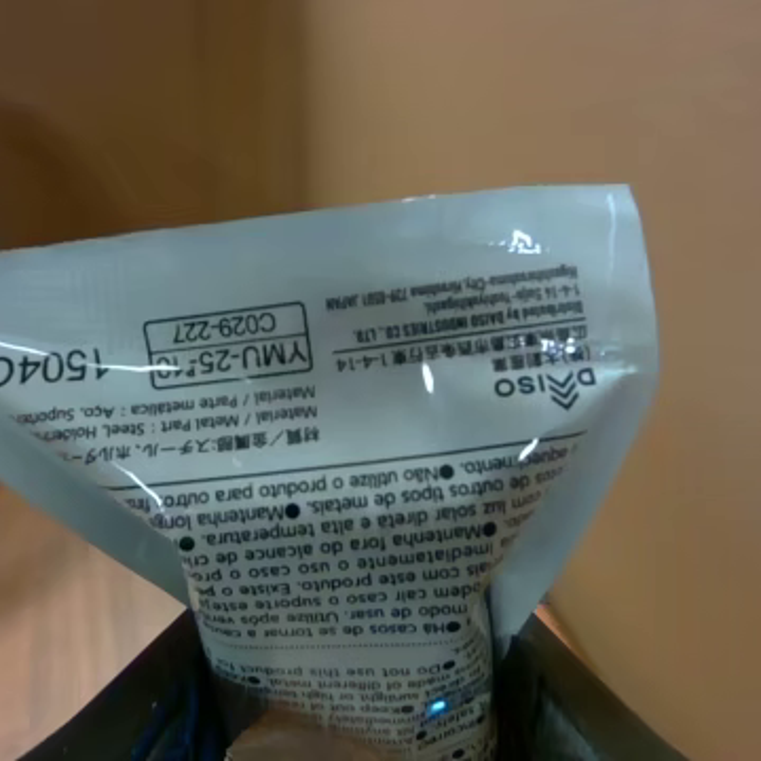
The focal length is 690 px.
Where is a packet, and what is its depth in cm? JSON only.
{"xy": [313, 402], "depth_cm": 6.6}
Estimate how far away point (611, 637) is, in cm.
35.8
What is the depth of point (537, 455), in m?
0.067
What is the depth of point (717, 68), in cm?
24.8
